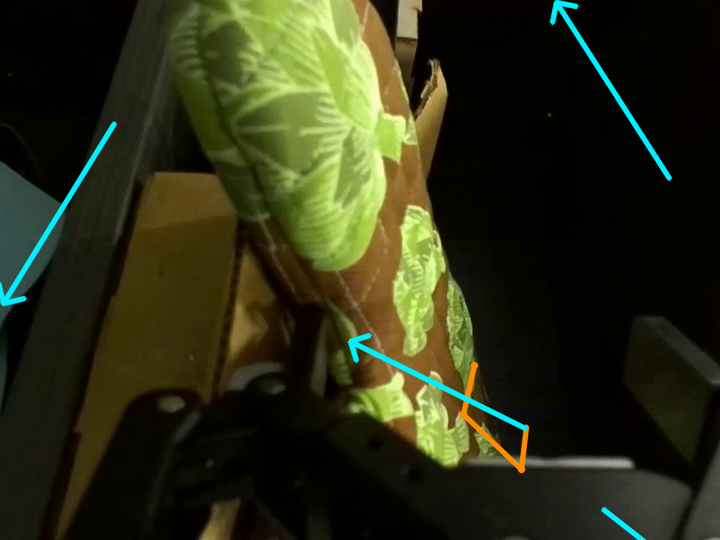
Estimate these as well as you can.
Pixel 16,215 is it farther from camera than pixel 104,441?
Yes
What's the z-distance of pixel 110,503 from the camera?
8.2 centimetres
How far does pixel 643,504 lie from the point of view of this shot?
8.4 centimetres
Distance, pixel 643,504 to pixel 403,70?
28.8 centimetres
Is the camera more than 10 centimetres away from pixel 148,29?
Yes
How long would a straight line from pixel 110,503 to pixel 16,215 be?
31.9 centimetres
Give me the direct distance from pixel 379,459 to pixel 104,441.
15.5 centimetres
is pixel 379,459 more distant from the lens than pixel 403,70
No
